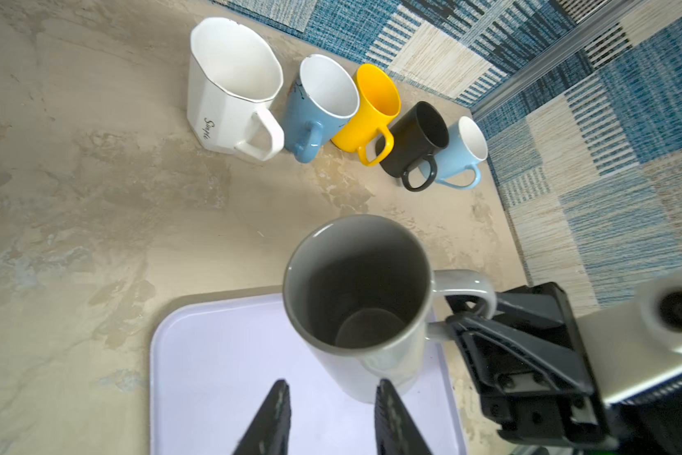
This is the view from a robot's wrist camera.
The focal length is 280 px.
<question>Is the handle located at 262,155 within a radius of 10 centimeters around the gripper fingertips?</question>
<answer>No.</answer>
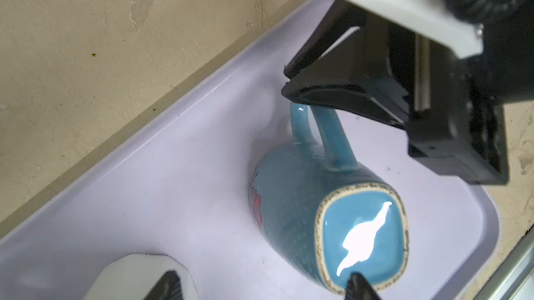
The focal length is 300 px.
<question>Is the blue mug located at 329,214 within a radius of 3 centimeters around the gripper fingertips?</question>
<answer>No.</answer>
